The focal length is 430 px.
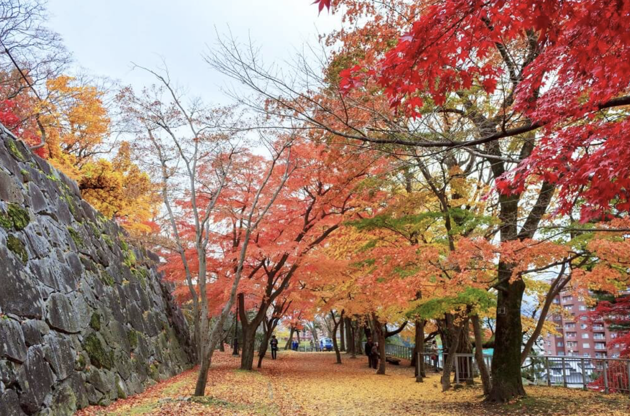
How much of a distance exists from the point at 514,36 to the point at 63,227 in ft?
28.0

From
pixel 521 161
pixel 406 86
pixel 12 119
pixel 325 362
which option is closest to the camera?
pixel 406 86

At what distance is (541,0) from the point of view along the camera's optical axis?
3.19 meters

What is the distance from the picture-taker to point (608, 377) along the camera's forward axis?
11719 millimetres

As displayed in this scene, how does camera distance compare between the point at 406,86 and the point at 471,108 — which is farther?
the point at 471,108

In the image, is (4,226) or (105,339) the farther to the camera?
(105,339)

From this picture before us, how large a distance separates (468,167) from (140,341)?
9.83 meters

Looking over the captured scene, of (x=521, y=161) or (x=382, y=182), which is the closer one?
(x=521, y=161)

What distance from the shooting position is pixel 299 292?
17.1 meters

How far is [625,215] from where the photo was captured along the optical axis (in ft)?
26.3

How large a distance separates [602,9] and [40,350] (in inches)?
304

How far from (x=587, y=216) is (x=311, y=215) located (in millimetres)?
10466

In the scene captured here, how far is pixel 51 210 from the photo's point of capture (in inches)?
324

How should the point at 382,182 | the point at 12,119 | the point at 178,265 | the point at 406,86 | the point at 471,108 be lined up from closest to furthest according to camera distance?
the point at 406,86
the point at 471,108
the point at 382,182
the point at 12,119
the point at 178,265

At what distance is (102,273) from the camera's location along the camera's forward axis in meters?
9.91

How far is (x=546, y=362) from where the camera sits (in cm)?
1384

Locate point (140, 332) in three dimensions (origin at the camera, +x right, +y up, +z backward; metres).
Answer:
(-4.69, -3.34, -11.51)

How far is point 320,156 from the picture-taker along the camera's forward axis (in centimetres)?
1143

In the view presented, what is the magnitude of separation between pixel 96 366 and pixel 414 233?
8755mm

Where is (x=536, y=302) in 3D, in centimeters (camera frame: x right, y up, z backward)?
(822, -349, -1588)

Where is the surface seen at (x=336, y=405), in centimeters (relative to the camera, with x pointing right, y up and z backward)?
(51, -471, -1023)

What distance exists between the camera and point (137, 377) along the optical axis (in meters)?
9.95

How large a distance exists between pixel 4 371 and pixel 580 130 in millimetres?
7515
